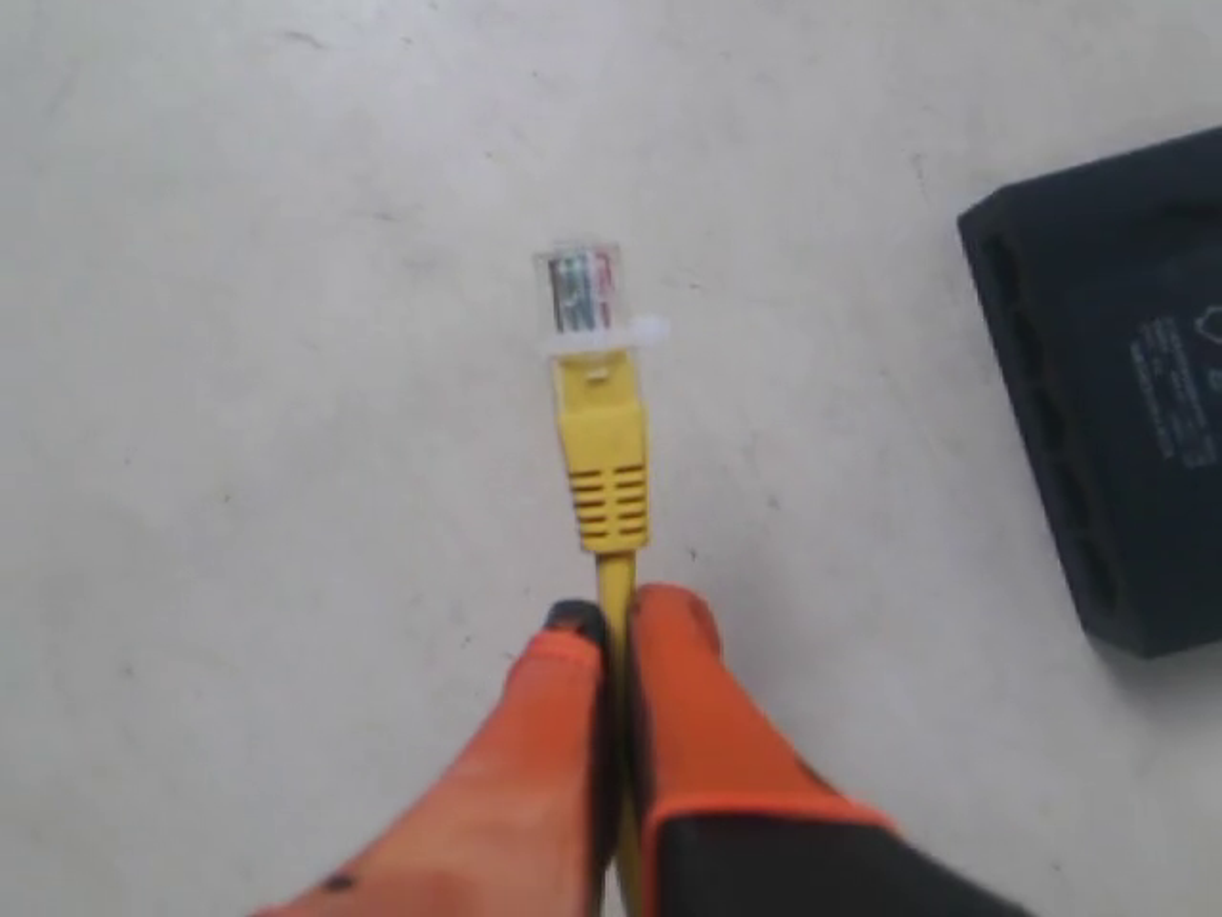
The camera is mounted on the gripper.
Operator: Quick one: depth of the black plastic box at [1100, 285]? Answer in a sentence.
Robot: It's roughly 6.3in from the lens.
